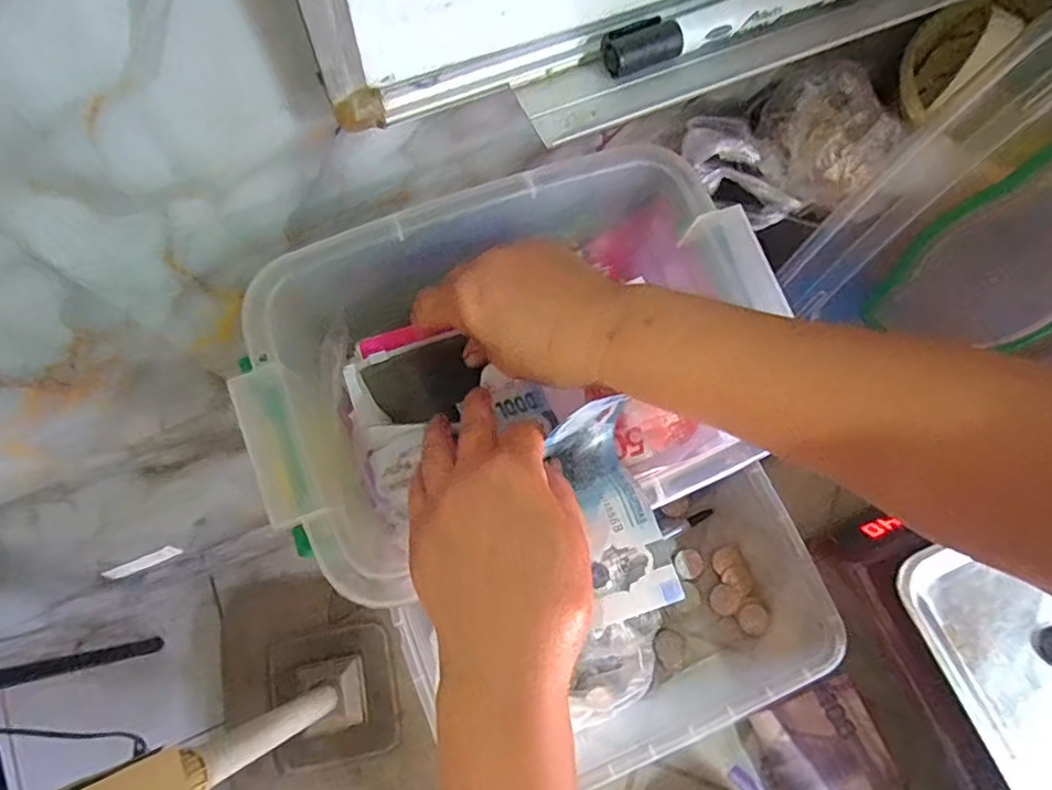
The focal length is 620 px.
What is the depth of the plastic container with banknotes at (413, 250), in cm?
36.5
